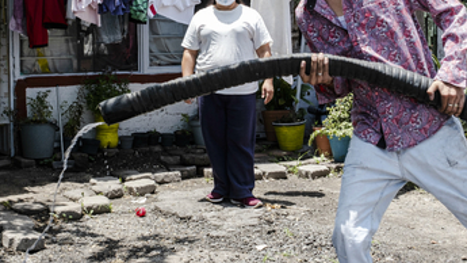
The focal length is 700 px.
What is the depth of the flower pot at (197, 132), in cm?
900.0
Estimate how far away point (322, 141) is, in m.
8.20
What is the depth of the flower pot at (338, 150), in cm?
775.4
